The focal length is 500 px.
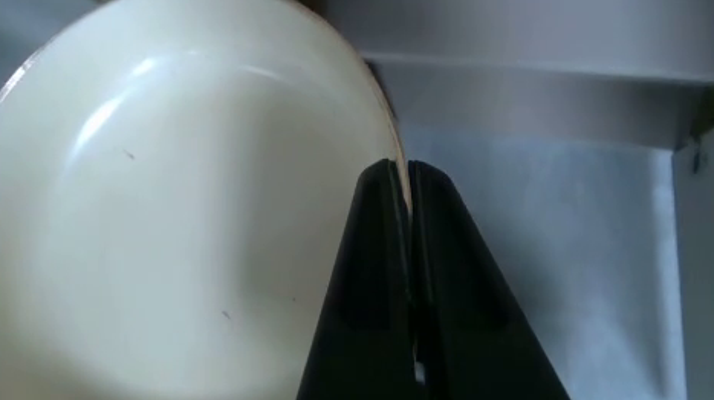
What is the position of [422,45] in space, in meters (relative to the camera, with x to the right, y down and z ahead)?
(0.064, -0.150, 0.484)

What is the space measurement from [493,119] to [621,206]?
0.791ft

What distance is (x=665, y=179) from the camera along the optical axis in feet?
2.362

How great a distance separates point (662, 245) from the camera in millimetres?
725

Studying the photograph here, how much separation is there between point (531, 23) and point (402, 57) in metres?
0.121

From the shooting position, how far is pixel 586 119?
0.667 meters

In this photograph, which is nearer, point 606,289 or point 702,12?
point 702,12

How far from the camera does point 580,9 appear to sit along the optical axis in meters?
0.436

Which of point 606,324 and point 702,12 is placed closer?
point 702,12

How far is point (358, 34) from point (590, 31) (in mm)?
217

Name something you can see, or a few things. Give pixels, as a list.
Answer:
- plate (170, 208)

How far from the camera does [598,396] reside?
29.44 inches

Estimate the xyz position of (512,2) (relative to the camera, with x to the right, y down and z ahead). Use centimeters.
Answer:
(14.4, -18.3, 45.8)

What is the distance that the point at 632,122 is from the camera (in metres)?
0.645

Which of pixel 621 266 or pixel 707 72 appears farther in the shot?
pixel 621 266

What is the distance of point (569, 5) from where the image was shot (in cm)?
44.0

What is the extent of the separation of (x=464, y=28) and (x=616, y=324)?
52.8 cm

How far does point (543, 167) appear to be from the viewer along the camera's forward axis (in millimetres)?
785
